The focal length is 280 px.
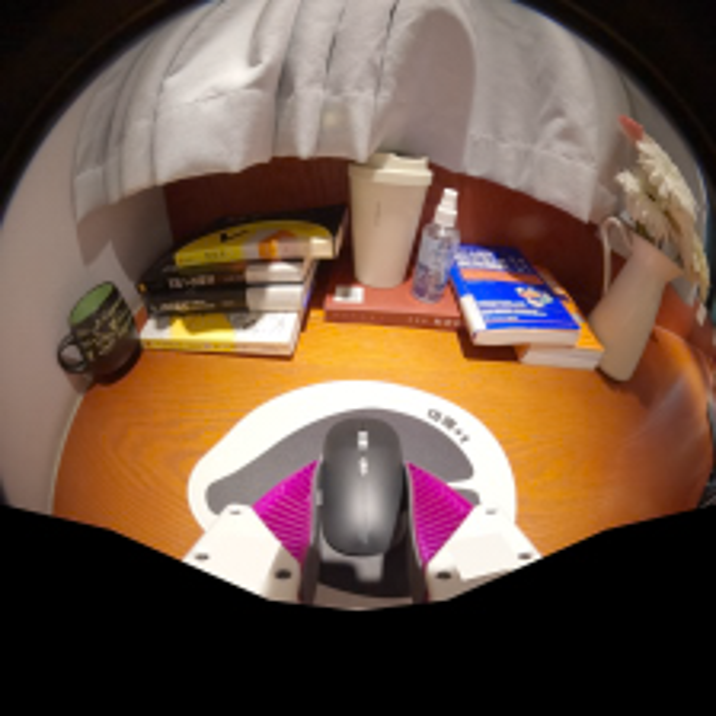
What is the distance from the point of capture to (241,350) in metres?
0.28

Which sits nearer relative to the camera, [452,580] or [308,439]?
[452,580]

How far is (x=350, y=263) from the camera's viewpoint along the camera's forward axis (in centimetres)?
37.7

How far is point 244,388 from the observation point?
256 mm

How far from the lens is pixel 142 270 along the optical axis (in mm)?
332

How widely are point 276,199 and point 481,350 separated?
0.36 metres

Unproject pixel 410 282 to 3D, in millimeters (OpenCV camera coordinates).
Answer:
(67, -96, 349)

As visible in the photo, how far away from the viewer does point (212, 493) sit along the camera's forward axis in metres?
0.18

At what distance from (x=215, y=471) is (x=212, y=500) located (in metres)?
0.03

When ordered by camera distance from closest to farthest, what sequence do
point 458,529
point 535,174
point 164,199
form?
point 458,529 → point 535,174 → point 164,199

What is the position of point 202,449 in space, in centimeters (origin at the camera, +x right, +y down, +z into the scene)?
(-13.6, 8.0, 20.7)

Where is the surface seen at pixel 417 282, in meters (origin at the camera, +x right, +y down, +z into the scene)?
(0.068, -0.086, 0.314)

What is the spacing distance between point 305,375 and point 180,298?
18.2cm

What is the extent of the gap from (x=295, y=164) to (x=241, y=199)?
10.5 centimetres

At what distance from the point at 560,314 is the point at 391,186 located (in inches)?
9.66

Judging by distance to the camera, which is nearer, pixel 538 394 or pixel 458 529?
pixel 458 529

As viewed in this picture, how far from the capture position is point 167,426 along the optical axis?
0.22 metres

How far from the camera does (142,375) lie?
25.5 cm

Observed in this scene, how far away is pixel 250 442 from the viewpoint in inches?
8.44

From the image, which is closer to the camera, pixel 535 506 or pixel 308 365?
pixel 535 506

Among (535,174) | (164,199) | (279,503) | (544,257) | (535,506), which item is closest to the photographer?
(279,503)

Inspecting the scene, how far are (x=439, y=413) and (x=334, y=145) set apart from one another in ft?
0.83

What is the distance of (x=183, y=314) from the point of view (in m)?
0.29
